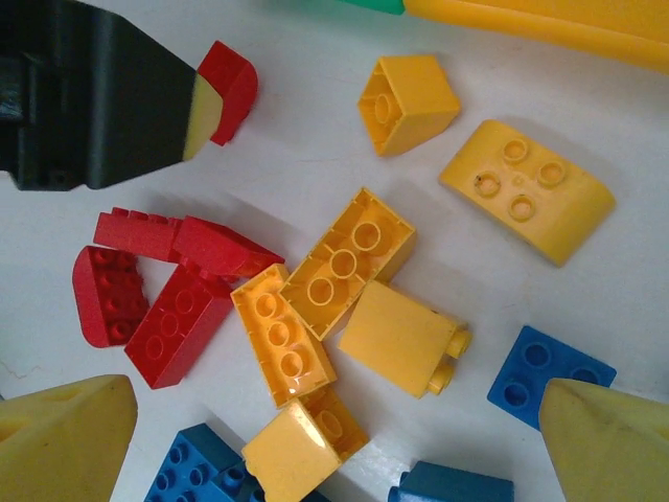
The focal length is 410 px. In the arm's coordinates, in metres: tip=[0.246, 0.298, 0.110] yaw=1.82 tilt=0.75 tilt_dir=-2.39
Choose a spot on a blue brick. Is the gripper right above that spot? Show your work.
Blue brick: at (429, 483)
Where the gripper would land: (410, 369)
Offset right in the image: about 0.003 m
Offset up in the image: about -0.044 m
Image right, in the arm's axes = (cos(yaw), sin(yaw)) = (cos(1.82), sin(1.82)) = (-0.247, 0.969)
Image up, in the arm's axes = (-sin(yaw), cos(yaw)) = (-0.969, -0.247)
Move = offset right * image right + offset up * image up = 0.003 * (-0.247, 0.969) + (-0.044) * (-0.969, -0.247) = (0.042, 0.014) m
Target = tip + move = (0.246, 0.298) + (0.042, 0.014) = (0.288, 0.312) m
Length of the move = sqrt(0.042^2 + 0.014^2) = 0.044 m
Lined up (within 0.02 m)? 0.044 >= 0.02, so no
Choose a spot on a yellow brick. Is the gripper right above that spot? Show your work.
Yellow brick: at (539, 194)
Where the gripper would land: (410, 369)
Offset right in the image: about 0.050 m
Offset up in the image: about 0.065 m
Image right, in the arm's axes = (cos(yaw), sin(yaw)) = (cos(1.82), sin(1.82)) = (-0.247, 0.969)
Image up, in the arm's axes = (-sin(yaw), cos(yaw)) = (-0.969, -0.247)
Move = offset right * image right + offset up * image up = 0.050 * (-0.247, 0.969) + 0.065 * (-0.969, -0.247) = (-0.075, 0.032) m
Target = tip + move = (0.246, 0.298) + (-0.075, 0.032) = (0.171, 0.330) m
Length of the move = sqrt((-0.075)^2 + 0.032^2) = 0.082 m
Lined up (within 0.02 m)? 0.082 >= 0.02, so no
